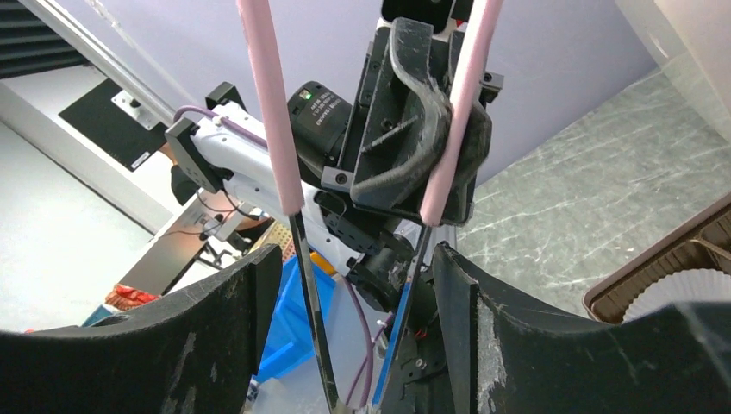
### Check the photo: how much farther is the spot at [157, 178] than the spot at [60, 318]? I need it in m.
0.60

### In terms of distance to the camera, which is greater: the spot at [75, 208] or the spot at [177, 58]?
spot at [75, 208]

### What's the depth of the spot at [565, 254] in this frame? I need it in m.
0.43

